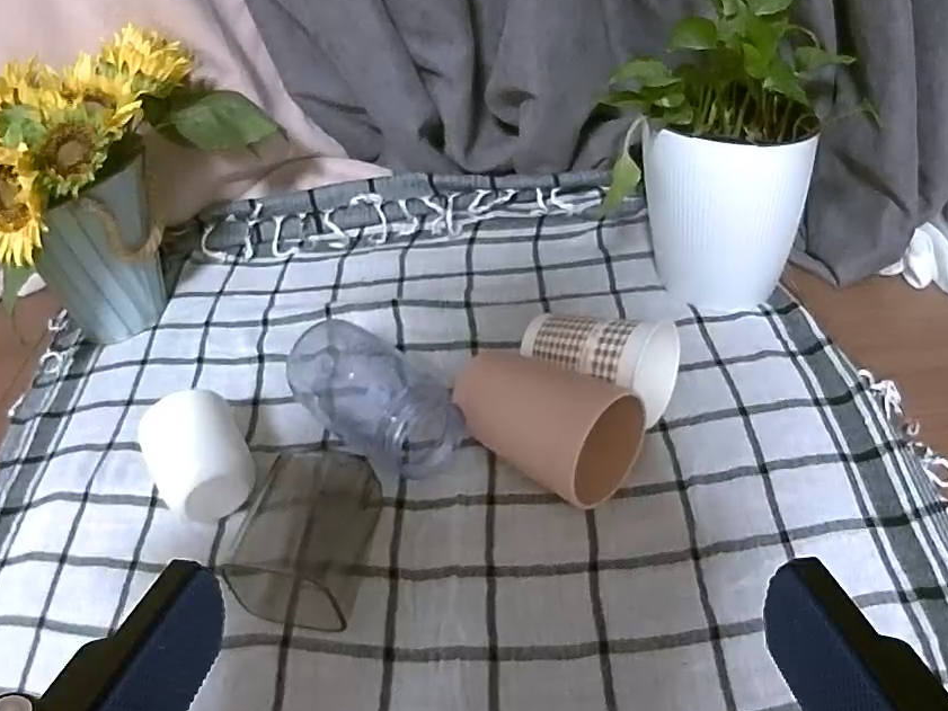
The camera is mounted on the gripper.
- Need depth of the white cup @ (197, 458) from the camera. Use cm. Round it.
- About 40 cm from the camera.
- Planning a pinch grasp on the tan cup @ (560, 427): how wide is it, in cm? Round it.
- I'd put it at 7 cm.
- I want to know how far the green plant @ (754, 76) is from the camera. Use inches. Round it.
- I'd estimate 16 in.
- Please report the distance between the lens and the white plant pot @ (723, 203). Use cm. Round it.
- Maybe 48 cm.
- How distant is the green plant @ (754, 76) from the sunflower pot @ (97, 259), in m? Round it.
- 0.55 m or so.
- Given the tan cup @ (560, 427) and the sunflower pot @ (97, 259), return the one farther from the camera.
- Farther: the sunflower pot
